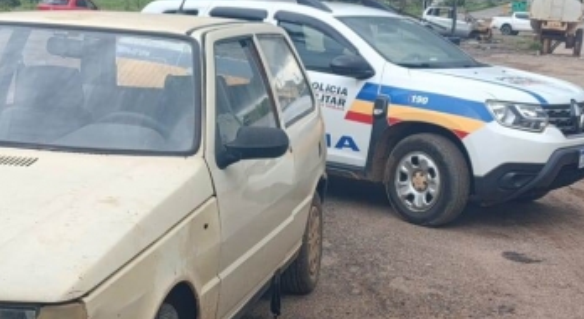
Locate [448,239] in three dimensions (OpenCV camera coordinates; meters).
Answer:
(1.17, 0.60, 7.64)

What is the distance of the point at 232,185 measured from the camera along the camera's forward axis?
4.10 metres

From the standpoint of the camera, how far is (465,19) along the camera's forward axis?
4835cm

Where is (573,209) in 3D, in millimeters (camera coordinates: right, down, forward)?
(2495, 442, 9132)

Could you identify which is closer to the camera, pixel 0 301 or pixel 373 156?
pixel 0 301

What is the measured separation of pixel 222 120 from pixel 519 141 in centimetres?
394

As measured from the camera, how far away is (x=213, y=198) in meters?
3.88

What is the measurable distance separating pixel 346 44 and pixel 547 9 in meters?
32.4

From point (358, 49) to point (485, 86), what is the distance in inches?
43.4

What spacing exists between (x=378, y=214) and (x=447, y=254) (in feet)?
4.04

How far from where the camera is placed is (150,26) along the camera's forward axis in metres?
4.51

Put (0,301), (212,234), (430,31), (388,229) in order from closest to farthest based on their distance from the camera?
(0,301), (212,234), (388,229), (430,31)

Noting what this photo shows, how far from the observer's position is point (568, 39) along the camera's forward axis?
39.0 meters

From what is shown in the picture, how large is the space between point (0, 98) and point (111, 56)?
1.66ft

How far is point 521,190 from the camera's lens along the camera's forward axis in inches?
307

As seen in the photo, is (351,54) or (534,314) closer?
(534,314)

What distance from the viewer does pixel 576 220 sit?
8623 millimetres

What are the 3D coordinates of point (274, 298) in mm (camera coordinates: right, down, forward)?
(-91, 704, 5109)

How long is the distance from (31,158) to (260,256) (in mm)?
1248

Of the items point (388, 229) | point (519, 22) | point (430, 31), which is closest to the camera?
point (388, 229)

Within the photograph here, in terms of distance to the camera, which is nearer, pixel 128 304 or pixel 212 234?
pixel 128 304

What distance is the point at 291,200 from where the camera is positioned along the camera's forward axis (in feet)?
16.6

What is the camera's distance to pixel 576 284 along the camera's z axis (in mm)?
6627
